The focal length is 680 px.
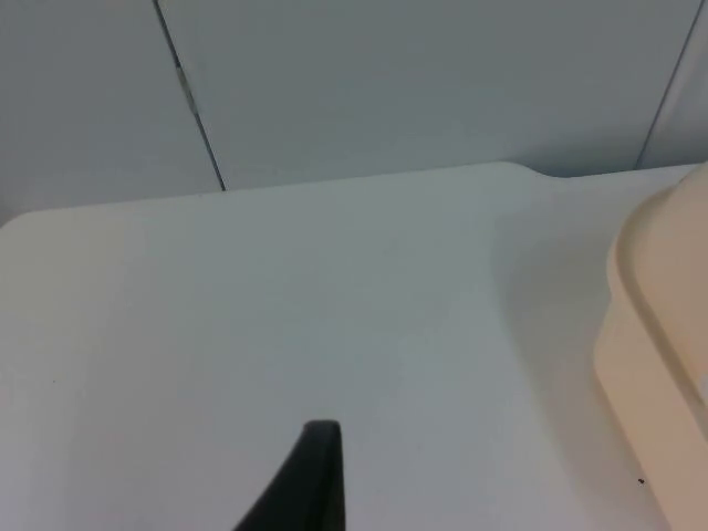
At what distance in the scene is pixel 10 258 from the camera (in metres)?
0.615

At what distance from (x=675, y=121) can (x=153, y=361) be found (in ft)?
1.657

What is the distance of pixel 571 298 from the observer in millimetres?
559

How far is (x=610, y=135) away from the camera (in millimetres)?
630

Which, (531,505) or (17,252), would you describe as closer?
(531,505)

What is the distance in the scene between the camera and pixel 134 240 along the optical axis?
0.619 metres

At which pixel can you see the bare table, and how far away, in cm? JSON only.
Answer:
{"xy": [277, 310], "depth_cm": 56.7}

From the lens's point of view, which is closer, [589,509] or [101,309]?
[589,509]

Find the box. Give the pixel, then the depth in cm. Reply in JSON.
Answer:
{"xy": [653, 365], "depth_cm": 39.5}

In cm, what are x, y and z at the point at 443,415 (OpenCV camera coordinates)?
(6.3, 10.3, 50.7)

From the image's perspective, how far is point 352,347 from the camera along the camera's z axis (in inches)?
21.38

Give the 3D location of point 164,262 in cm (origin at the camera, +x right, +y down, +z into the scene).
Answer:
(-17.2, -1.3, 60.2)

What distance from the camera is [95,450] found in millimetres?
506

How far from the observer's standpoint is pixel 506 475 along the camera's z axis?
0.479 metres

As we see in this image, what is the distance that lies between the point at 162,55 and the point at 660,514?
47.7 cm

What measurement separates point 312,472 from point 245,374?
0.421 m

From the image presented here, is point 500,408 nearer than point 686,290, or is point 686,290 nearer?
point 686,290

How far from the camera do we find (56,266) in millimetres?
607

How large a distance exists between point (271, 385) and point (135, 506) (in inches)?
4.98

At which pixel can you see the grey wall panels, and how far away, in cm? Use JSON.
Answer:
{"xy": [387, 89], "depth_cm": 55.4}
